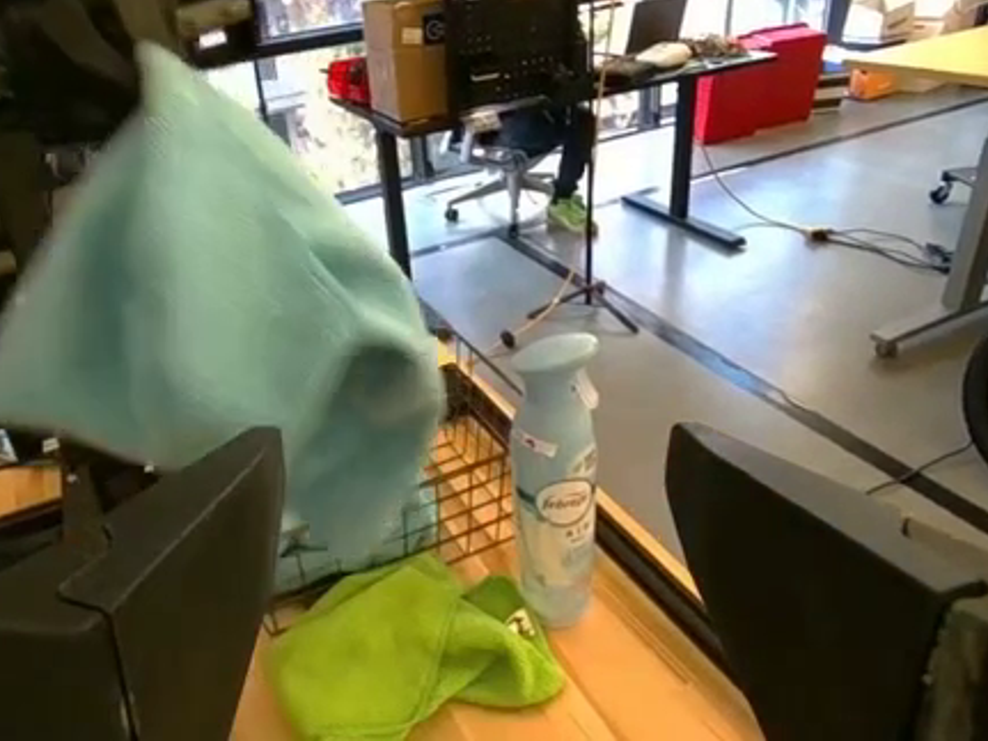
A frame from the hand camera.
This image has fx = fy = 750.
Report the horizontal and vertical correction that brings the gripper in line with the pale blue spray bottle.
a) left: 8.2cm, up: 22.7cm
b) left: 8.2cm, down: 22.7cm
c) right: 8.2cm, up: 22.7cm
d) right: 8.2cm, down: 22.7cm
d
